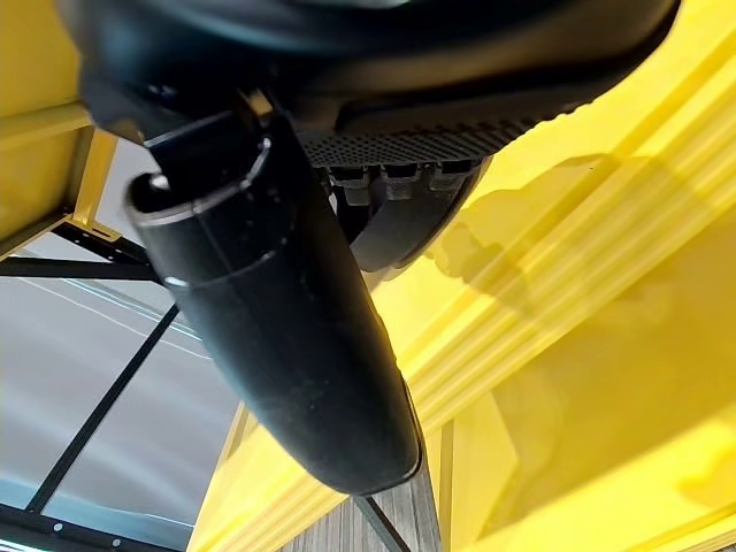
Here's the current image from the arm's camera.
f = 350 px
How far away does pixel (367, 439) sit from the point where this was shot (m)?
0.075m
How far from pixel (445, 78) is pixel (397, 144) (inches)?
1.0in
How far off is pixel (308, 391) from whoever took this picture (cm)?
6.4cm
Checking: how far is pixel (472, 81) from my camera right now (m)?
0.051m
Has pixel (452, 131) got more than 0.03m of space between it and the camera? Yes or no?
yes
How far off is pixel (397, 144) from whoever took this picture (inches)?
2.9in
